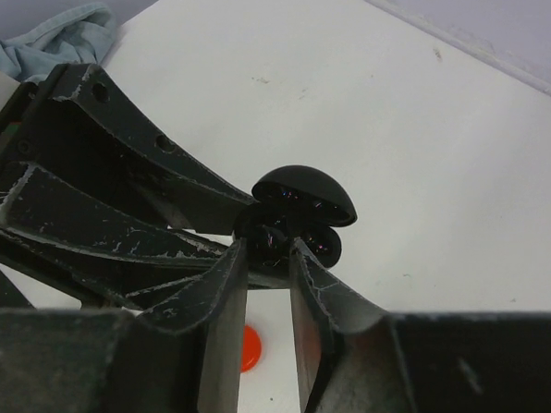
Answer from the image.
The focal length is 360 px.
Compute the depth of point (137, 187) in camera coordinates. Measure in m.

Roughly 0.169m.

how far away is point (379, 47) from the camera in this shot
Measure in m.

Roughly 0.594m.

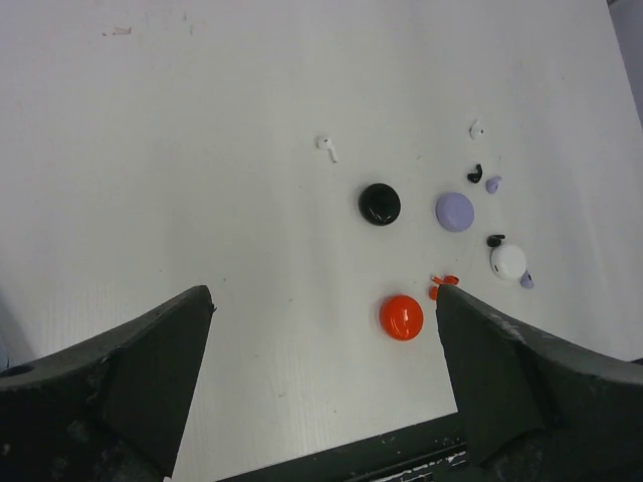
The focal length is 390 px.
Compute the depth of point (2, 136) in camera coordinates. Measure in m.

Roughly 0.328m.

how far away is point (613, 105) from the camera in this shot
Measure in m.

Roughly 0.679m.

